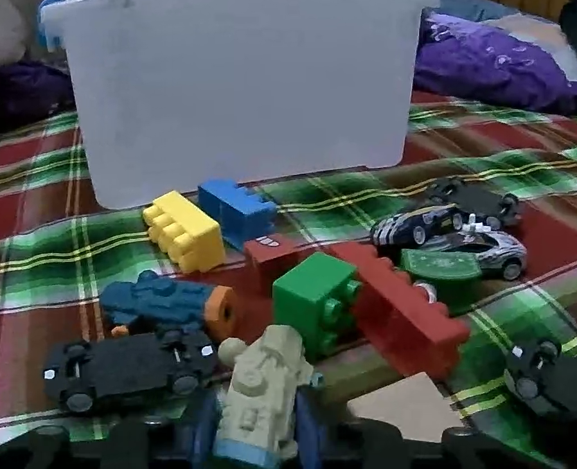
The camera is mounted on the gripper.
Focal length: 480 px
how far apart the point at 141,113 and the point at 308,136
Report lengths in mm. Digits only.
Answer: 118
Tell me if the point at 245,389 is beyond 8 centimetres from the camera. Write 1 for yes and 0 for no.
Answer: 1
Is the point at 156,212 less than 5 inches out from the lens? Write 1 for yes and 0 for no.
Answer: 0
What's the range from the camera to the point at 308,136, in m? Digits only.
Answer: 0.335
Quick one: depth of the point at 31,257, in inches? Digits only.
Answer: 10.1
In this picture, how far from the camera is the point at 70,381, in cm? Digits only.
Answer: 15.4
